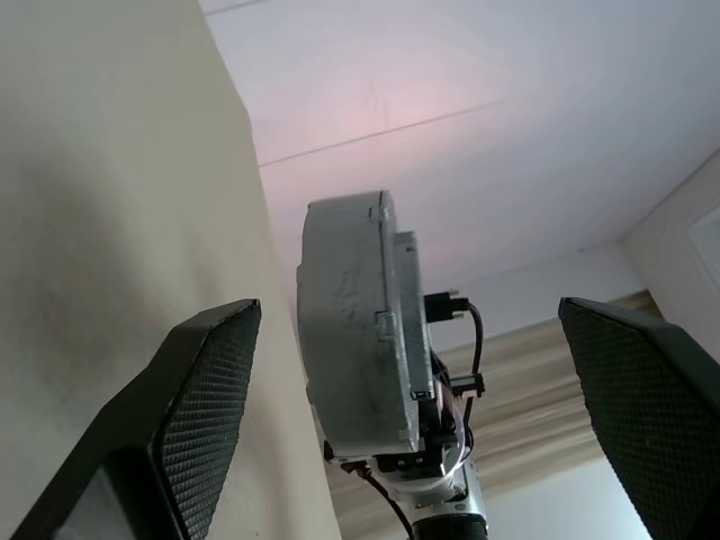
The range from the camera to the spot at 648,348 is 7.0 centimetres.
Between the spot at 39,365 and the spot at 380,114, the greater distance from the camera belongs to the spot at 380,114.
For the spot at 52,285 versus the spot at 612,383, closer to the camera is the spot at 612,383.
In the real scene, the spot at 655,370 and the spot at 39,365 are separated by 16.0 centimetres, point to point.
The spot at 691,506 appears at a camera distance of 6.3 centimetres.
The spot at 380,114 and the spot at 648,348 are 86.6 centimetres apart.
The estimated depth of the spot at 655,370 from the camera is 6.8 centimetres.
